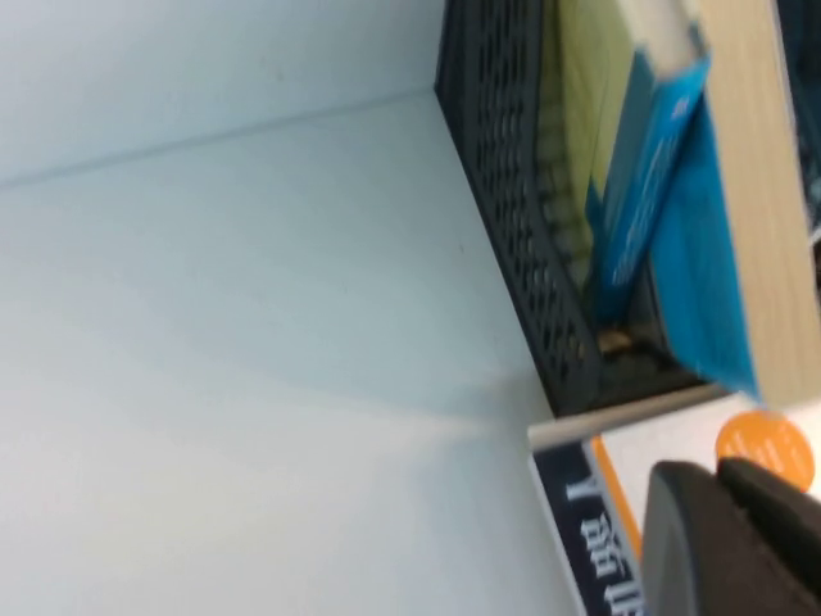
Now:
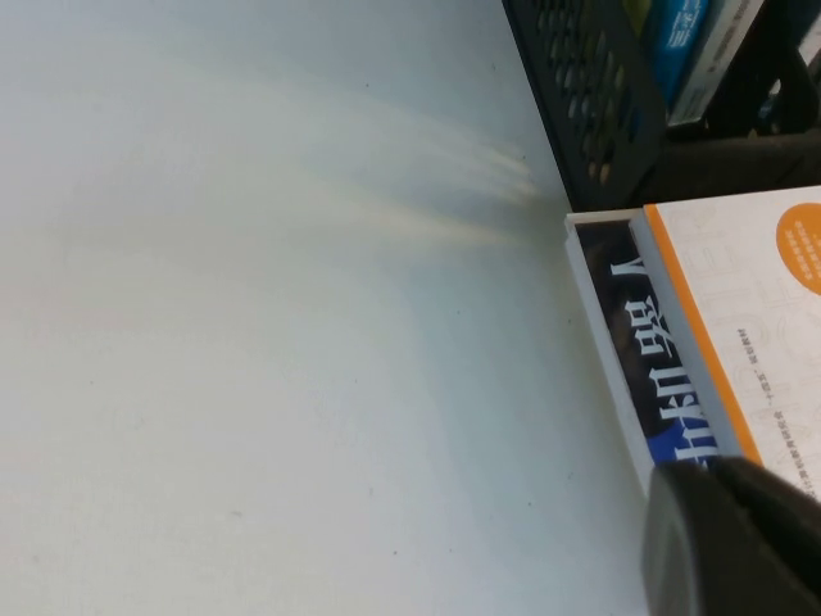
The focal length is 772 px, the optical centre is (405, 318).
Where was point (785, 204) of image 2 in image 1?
[721, 417]
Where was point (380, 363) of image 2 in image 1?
[380, 567]
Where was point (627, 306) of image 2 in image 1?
[583, 526]
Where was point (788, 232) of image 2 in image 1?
[727, 446]
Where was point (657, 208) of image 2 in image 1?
[602, 438]
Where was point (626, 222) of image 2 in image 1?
[578, 444]
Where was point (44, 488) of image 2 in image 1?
out of view
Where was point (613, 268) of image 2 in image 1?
[569, 489]
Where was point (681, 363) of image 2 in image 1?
[632, 577]
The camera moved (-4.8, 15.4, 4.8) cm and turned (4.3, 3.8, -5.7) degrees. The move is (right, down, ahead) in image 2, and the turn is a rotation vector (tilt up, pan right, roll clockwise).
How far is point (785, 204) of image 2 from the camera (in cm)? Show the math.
In image 1: (721, 417)
Lens distortion: small
Without the rotation = (721, 417) rotated by (-4.3, -3.8, 5.7) degrees = (653, 502)
Disparity in y = 502 - 204 = 298 px
Pixels from centre = 502 - 318 = 184 px
Depth = (focal length * move down - pixels from centre * move ahead) / disparity = (772 * 15.4 - 184 * 4.8) / 298 = (11888.8 - 883.2) / 298 = 11005.6 / 298 = 36.9 cm
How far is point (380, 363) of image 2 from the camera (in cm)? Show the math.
In image 1: (380, 567)
Lens distortion: small
Without the rotation = (380, 567) rotated by (-4.3, -3.8, 5.7) degrees = (299, 628)
Disparity in y = 628 - 363 = 265 px
Pixels from centre = 628 - 318 = 310 px
Depth = (focal length * move down - pixels from centre * move ahead) / disparity = (772 * 15.4 - 310 * 4.8) / 265 = (11888.8 - 1488) / 265 = 10400.8 / 265 = 39.2 cm
